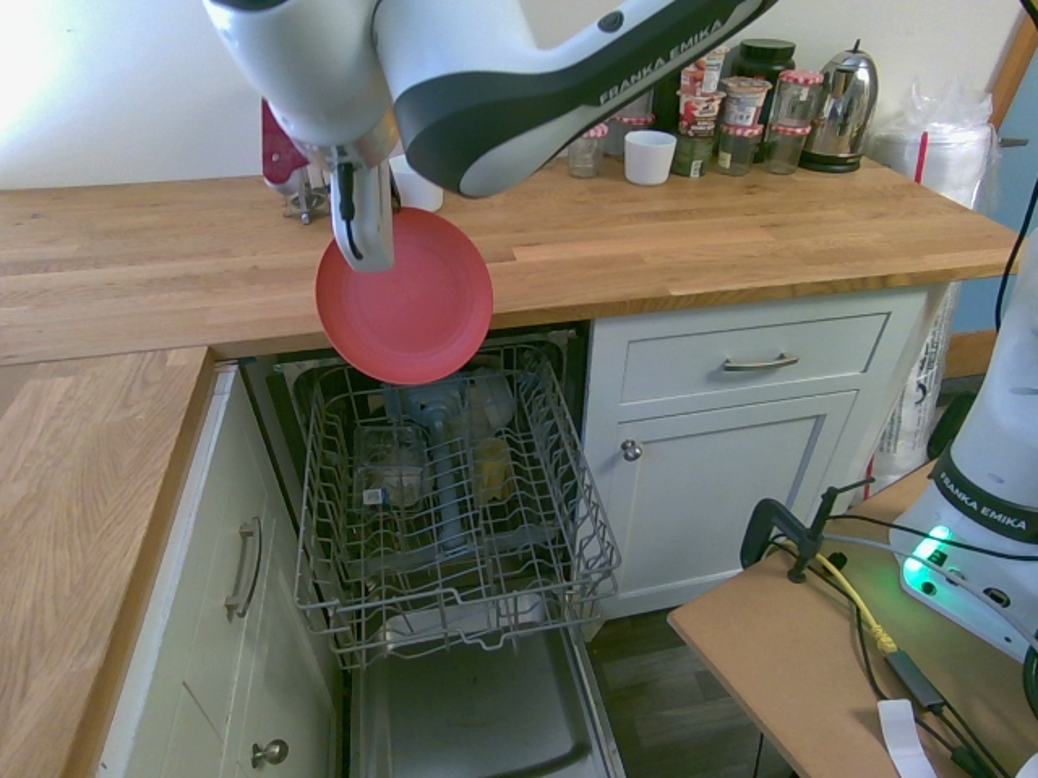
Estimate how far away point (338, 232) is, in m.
0.505
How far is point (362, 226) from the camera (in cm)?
50.3
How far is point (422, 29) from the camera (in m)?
0.365
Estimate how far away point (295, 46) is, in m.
0.353
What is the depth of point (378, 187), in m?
0.540
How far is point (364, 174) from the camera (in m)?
0.505
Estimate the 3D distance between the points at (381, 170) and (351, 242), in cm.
9.2
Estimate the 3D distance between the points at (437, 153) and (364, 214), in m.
0.148
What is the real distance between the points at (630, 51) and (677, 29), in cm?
2.8
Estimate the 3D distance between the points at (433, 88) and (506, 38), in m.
0.053
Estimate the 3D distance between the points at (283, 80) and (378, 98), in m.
0.083
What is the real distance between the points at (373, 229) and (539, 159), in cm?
16.8
